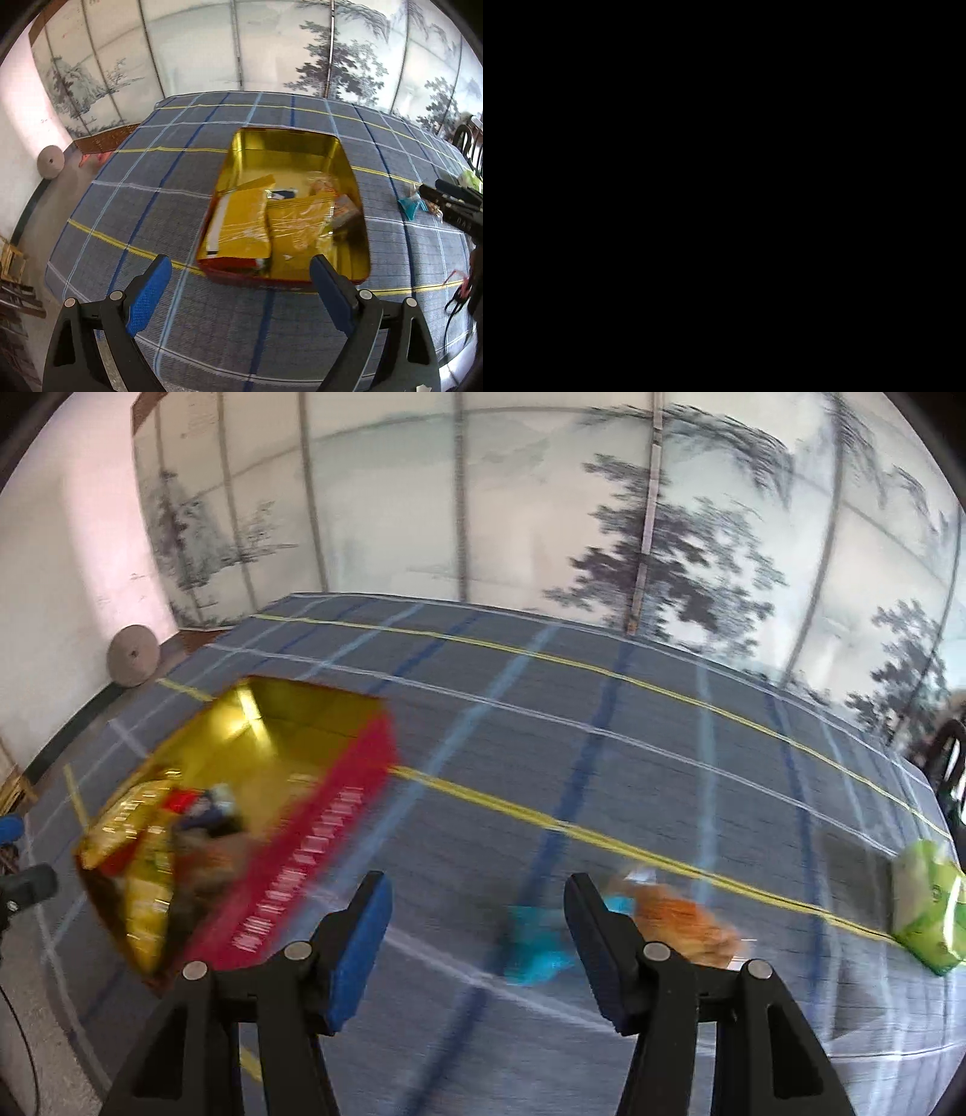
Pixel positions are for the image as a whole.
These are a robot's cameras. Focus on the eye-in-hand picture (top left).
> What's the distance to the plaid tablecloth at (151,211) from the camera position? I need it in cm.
26.0 cm
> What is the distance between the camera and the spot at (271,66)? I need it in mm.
769 mm
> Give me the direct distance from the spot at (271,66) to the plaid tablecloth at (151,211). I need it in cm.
94.6 cm
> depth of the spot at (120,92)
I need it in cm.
92.1 cm
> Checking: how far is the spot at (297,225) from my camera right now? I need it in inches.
6.8 in
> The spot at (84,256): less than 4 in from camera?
no
